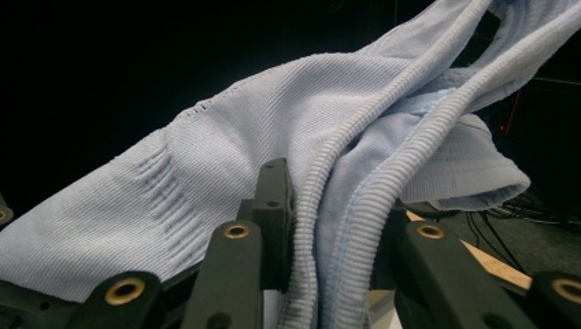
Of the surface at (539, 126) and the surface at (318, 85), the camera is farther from the surface at (539, 126).
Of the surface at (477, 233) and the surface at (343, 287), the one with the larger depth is the surface at (477, 233).
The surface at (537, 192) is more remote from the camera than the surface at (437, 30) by 1.320 metres.
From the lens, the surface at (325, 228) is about 0.082 metres away.
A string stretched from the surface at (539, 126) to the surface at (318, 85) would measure 1.754 metres.
